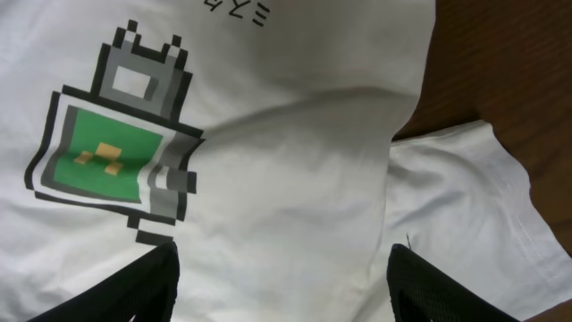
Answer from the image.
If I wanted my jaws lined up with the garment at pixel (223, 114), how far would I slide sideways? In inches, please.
1.5 inches to the left
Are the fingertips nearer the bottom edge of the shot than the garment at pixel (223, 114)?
yes
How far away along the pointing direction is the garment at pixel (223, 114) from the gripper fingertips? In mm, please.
111 millimetres
